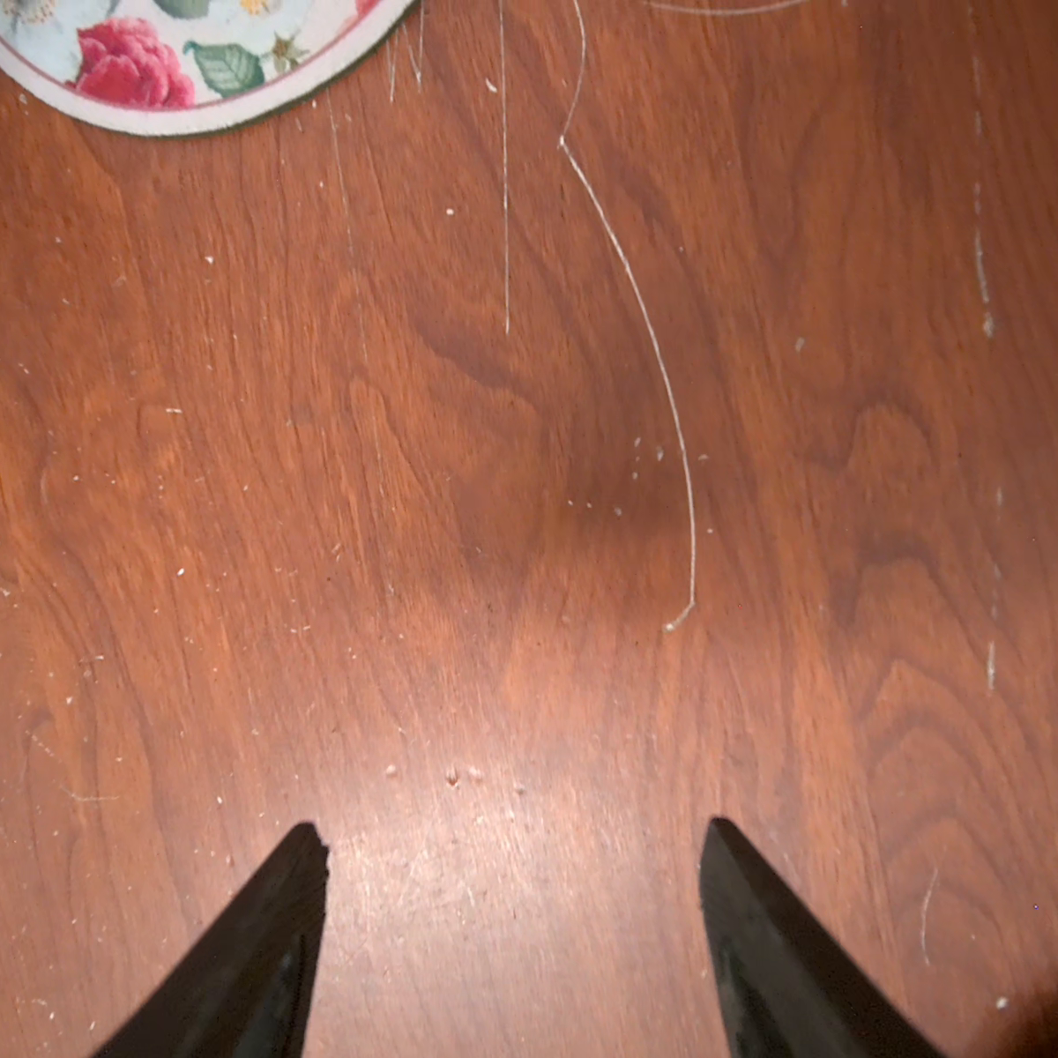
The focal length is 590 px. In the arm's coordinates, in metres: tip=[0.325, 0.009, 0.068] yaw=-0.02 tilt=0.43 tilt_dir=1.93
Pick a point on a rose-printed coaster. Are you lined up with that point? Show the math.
Rose-printed coaster: at (148, 68)
Spot straight below the gripper: (562, 716)
Gap right in the image ≈ -0.111 m
Gap up in the image ≈ 0.158 m
Image right, in the arm's axes = (cos(yaw), sin(yaw)) = (cos(-0.02), sin(-0.02)) = (1.000, -0.020)
Image up, in the arm's axes = (-sin(yaw), cos(yaw)) = (0.020, 1.000)
Move = gap right × image right + gap up × image up = -0.111 × (1.000, -0.020) + 0.158 × (0.020, 1.000) = (-0.108, 0.160) m
New position = tip + move = (0.325, 0.009) + (-0.108, 0.160) = (0.217, 0.169) m
Distance to move = √((-0.108)² + 0.160²) = 0.193 m
Lined up (within 0.02 m)? 0.193 ≥ 0.02, so no
